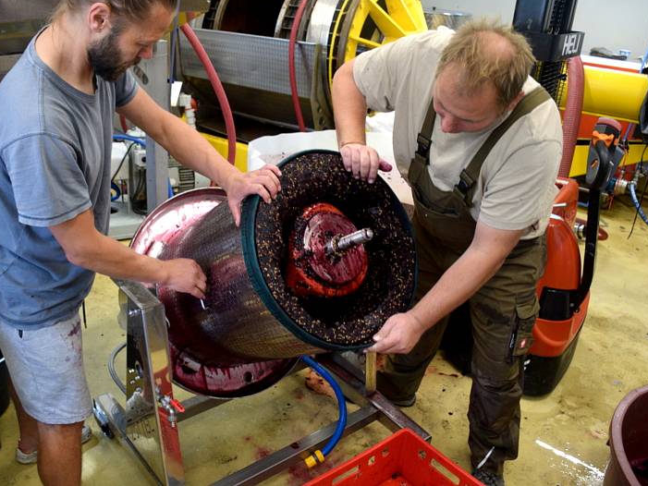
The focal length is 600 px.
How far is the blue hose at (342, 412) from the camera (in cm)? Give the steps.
Opposite edges: (311, 357), (313, 468)
Real size: about 32.5 cm
Size in pixels = sqrt((313 - 311)^2 + (468 - 357)^2) = 111 px
Distance from the camera = focal length * real size / size in pixels = 600 * 32.5 / 111 = 175.7 cm
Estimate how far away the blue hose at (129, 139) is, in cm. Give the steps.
Opposite edges: (113, 136), (145, 143)
Real size: about 16.2 cm
Size in pixels = sqrt((145 - 113)^2 + (143 - 136)^2) = 33 px
Distance from the camera = focal length * real size / size in pixels = 600 * 16.2 / 33 = 294.5 cm
